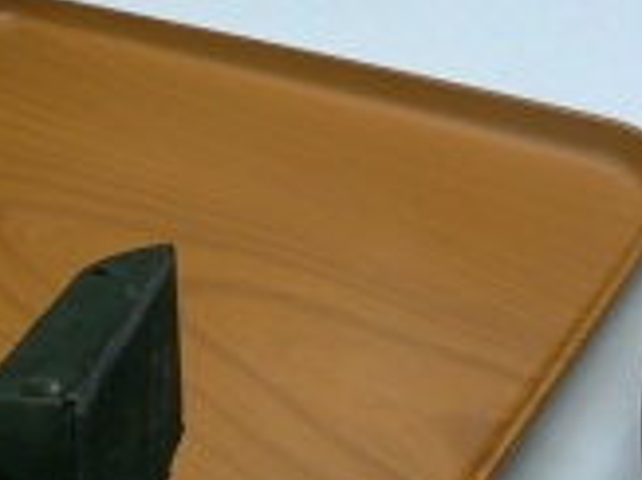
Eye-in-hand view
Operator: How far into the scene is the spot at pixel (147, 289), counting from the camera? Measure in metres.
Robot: 0.089 m
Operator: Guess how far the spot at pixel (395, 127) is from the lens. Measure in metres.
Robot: 0.302 m
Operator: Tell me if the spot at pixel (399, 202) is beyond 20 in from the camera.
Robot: nope
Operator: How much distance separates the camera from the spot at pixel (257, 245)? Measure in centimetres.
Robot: 26.1 cm
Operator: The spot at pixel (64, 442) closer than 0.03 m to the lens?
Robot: nope
